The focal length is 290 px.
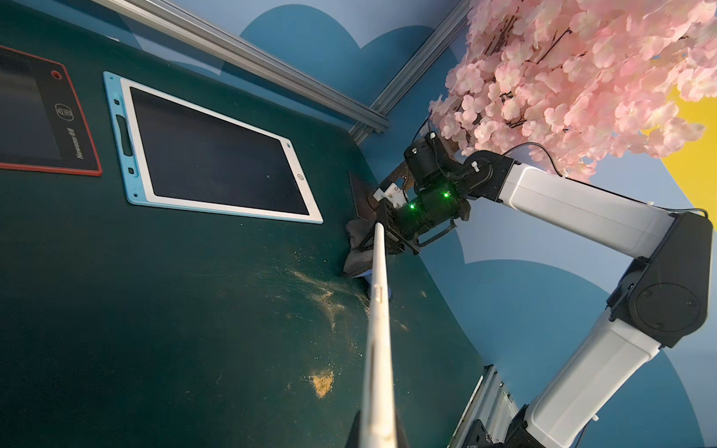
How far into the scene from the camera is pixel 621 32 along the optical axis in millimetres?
370

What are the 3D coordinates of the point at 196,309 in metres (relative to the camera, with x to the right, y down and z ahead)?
(-0.164, 0.082, 0.302)

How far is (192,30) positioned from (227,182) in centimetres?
19.5

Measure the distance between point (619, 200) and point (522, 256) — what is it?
340 mm

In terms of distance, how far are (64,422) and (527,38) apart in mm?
653

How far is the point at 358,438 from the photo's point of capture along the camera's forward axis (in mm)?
72

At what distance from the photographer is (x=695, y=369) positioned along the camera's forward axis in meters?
0.50

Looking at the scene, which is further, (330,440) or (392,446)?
(330,440)

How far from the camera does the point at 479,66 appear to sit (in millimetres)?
507

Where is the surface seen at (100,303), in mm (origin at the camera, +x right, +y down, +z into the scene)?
(-216, 63, 253)

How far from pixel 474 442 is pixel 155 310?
0.52m

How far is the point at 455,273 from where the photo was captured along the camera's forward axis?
0.72 meters

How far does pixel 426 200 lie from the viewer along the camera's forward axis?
44.6 cm

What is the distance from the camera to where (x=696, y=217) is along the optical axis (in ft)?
0.92

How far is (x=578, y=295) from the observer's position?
0.58m

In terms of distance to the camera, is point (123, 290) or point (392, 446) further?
point (123, 290)

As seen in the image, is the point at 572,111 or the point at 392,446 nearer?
the point at 392,446

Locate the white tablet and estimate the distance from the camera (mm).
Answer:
[224,157], 437 mm
